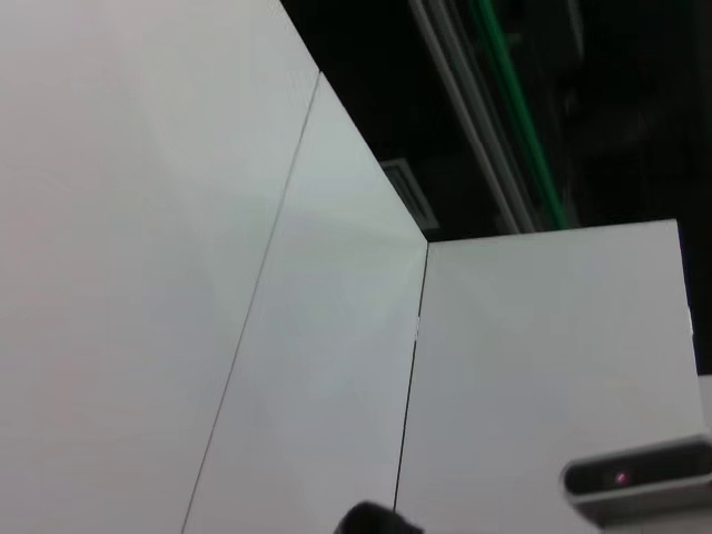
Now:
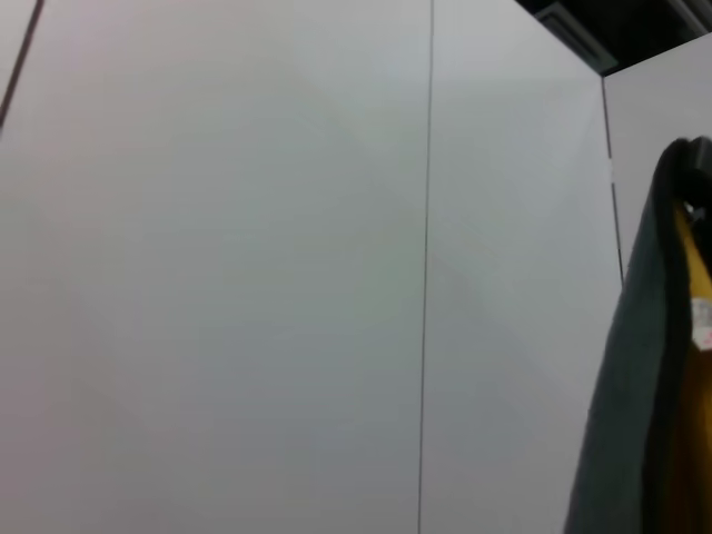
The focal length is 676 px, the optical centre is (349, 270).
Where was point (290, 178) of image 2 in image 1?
[112, 260]
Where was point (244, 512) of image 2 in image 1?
out of view
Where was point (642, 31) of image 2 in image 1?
[465, 208]
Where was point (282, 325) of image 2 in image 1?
[49, 419]
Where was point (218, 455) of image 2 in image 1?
out of view
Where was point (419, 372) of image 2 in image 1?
[188, 498]
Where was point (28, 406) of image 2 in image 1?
out of view
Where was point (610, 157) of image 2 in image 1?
[418, 315]
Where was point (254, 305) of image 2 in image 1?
[24, 390]
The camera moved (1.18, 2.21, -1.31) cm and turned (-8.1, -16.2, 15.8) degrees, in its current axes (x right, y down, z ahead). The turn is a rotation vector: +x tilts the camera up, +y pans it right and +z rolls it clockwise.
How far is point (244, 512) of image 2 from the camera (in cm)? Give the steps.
In image 1: out of view, so can't triangulate
Estimated depth ≈ 44.5 cm
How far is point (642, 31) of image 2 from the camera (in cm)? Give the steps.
In image 1: (465, 208)
Lens distortion: small
Corrected for the turn = (465, 208) rotated by (8.1, 16.2, -15.8) degrees = (643, 38)
Disparity in y = 38 - 31 = 7 px, too small to triangulate
Estimated depth ≈ 279.9 cm
